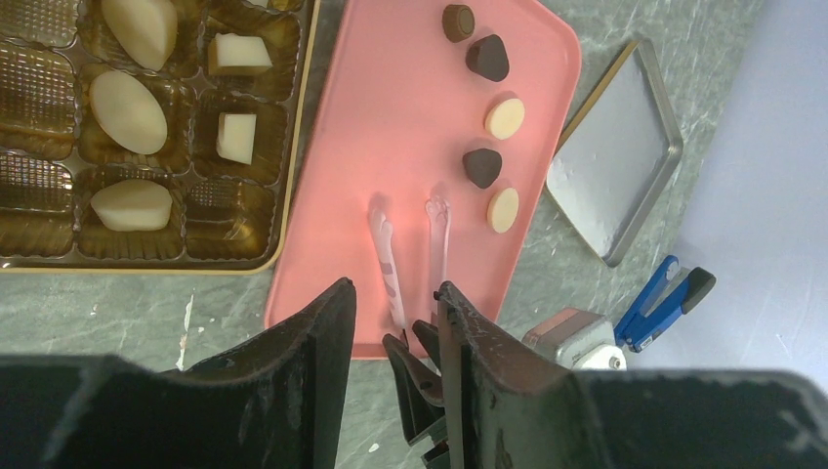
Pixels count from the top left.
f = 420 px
After spinning the image half a turn, is the silver metal tray seen at (622,144) on the right-hand side?
[A] no
[B] yes
=> A
Which way, left or right, should the robot turn its wrist to bring the silver metal tray seen at (622,144) to the middle of the picture?
[A] right
[B] left
=> A
